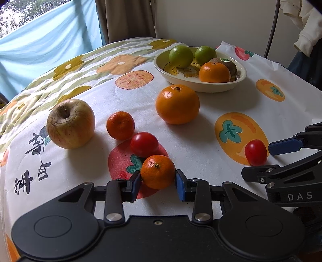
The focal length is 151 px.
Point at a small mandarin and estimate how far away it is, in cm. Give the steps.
Location: (158, 172)
Edges: (154, 189), (160, 154)
Apparent size = √((160 − 154)² + (189 − 154)²) = 36 px
Physical size ≈ 3.4 cm
Distance from the camera = focal length × physical size / apparent size = 151 × 3.4 / 36 = 14.3 cm
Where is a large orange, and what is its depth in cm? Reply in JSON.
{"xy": [177, 103], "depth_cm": 18.5}
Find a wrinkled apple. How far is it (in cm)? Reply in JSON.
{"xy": [71, 123], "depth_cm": 16.3}
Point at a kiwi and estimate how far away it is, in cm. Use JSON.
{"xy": [229, 63], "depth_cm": 25.6}
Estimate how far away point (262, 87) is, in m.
0.27
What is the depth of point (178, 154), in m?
0.18
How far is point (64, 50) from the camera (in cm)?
104.3
